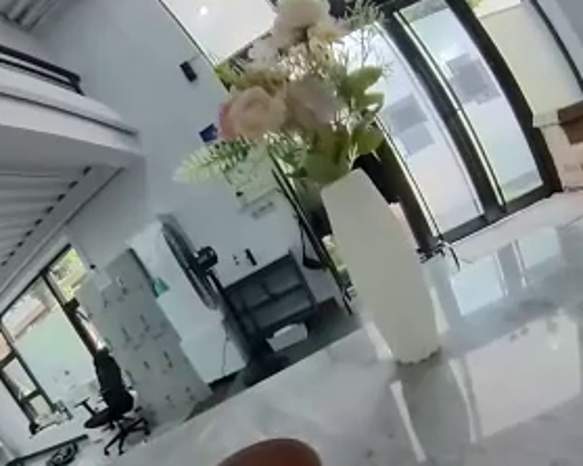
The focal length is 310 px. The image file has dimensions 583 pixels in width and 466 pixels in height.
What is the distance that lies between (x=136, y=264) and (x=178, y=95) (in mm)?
1755

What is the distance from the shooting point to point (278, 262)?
9.598 ft

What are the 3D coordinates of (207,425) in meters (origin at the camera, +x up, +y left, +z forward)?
(-0.278, 0.115, 0.390)

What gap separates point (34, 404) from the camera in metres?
3.581

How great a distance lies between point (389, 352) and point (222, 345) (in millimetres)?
2578

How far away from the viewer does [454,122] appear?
10.832ft

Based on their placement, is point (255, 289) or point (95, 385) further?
point (95, 385)

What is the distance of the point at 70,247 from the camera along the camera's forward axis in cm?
358.0

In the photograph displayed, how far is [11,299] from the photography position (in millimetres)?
3612

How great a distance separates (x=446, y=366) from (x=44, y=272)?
4855 mm

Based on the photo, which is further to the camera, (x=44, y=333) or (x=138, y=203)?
(x=44, y=333)

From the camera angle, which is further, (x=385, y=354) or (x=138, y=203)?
(x=138, y=203)

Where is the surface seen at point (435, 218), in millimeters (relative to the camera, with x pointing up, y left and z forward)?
(196, -1461, 3327)

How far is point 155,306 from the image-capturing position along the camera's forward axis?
278.2 cm

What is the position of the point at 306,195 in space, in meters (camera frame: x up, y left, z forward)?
(0.343, -0.134, 3.037)

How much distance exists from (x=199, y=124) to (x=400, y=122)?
194.8 centimetres

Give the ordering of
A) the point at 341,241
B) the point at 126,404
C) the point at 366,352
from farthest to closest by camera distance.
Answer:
the point at 126,404 > the point at 366,352 > the point at 341,241

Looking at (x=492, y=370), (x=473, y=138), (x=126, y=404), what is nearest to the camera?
(x=492, y=370)

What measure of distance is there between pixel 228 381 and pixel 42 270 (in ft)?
10.383

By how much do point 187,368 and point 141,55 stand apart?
333.9 cm

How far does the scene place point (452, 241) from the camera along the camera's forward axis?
128.80 inches

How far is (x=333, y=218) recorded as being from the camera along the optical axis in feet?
1.163

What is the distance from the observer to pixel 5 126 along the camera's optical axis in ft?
4.811
